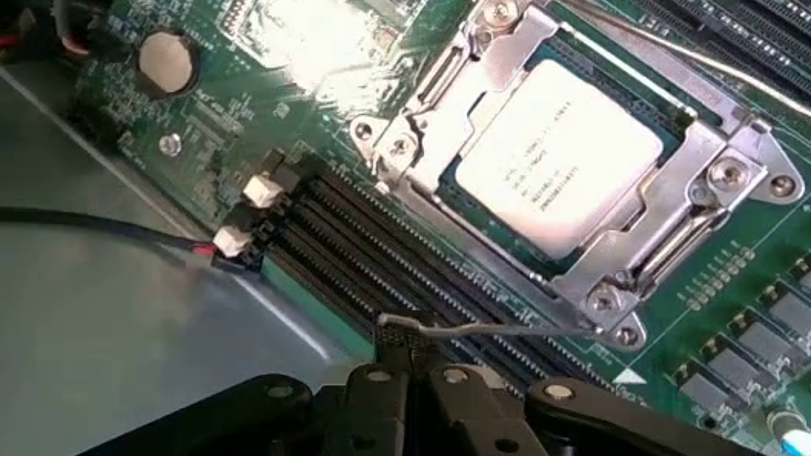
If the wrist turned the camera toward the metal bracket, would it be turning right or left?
right
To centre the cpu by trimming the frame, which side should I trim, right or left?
left
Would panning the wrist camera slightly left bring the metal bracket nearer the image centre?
no
